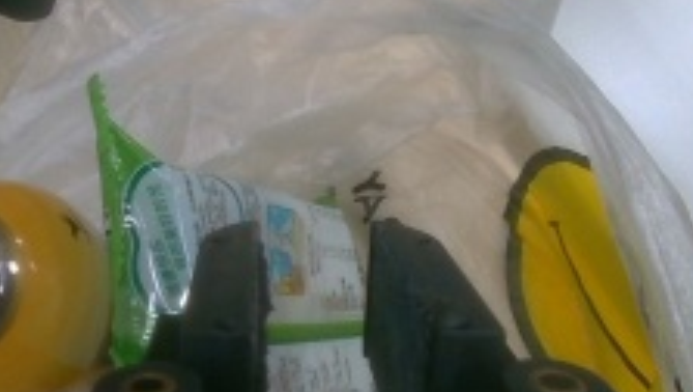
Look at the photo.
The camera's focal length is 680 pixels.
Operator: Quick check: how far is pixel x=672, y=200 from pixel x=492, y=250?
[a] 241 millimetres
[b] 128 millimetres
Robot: [b]
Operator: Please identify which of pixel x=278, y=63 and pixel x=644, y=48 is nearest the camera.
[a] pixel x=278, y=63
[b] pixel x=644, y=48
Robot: [a]
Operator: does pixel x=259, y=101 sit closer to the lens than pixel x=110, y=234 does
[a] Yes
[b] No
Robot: [b]
